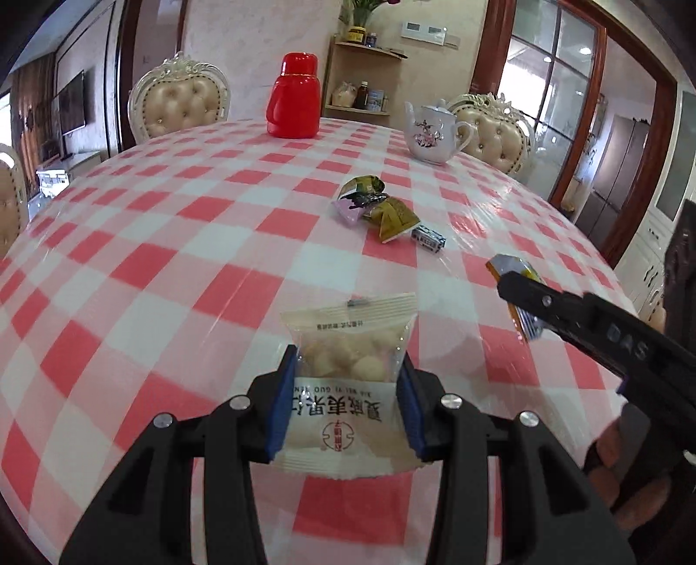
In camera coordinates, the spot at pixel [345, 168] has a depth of 0.452 m.
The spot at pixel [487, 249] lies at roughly 0.313 m from the camera.
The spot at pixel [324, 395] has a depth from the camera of 0.101 m.
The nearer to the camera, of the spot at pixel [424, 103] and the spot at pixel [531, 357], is the spot at pixel [531, 357].
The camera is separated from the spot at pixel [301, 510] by 0.095 m.
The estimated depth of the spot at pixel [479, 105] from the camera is 1.077 m.
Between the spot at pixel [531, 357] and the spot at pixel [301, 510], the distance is 0.211 m.
